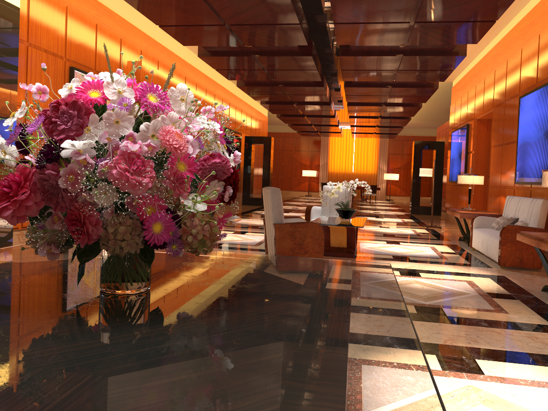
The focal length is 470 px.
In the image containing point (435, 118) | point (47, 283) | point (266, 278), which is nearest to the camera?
point (47, 283)

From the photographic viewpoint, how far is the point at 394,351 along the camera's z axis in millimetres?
964

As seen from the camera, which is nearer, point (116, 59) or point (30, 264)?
point (30, 264)

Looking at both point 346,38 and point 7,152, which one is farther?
point 346,38

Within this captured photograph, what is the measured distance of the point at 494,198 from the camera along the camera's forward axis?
9.23 m

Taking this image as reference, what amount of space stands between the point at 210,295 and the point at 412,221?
12.6 metres

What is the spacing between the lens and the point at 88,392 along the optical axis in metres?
0.73

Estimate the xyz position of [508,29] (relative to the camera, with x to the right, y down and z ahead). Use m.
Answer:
(4.45, -2.98, 8.99)

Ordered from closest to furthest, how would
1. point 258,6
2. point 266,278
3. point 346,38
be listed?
point 266,278 → point 258,6 → point 346,38

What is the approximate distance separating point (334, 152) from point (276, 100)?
14.7 meters

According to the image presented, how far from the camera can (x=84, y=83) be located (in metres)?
1.16

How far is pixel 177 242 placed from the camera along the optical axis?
1.22 meters

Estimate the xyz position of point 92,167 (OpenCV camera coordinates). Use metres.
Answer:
(-0.43, -0.04, 1.12)

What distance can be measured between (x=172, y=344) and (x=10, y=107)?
5.88m

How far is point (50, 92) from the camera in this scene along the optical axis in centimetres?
661

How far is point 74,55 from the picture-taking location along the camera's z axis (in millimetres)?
7118

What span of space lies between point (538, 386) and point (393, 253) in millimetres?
4599

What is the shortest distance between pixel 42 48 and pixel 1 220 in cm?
240

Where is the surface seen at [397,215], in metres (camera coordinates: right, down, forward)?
(3.93, 0.93, 15.04)

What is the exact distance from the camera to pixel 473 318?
388 cm

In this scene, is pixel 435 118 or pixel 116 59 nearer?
pixel 116 59

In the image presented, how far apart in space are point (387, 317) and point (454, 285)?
4290 millimetres

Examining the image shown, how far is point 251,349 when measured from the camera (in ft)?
3.09
